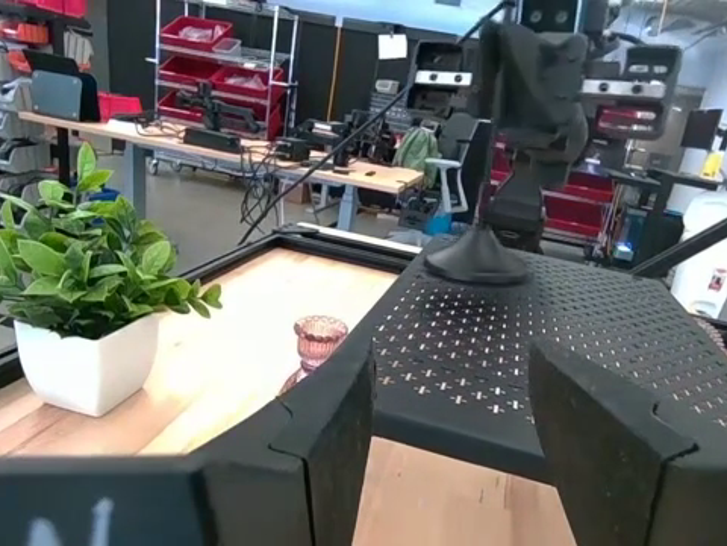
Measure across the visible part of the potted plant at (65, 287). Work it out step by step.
Actual size ≈ 13.7 cm
Edge pixels: (2, 226), (150, 369)
Size in pixels = √((150 − 2)² + (369 − 226)²) = 206 px
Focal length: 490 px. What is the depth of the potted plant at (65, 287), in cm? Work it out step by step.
Distance from the camera = focal length × actual size / size in pixels = 490 × 13.7 / 206 = 32.6 cm
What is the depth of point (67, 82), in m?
2.189
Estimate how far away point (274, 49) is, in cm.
464.2
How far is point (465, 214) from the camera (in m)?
3.557
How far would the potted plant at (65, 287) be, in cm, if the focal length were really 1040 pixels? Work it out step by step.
Distance from the camera = focal length × actual size / size in pixels = 1040 × 13.7 / 206 = 69.2 cm
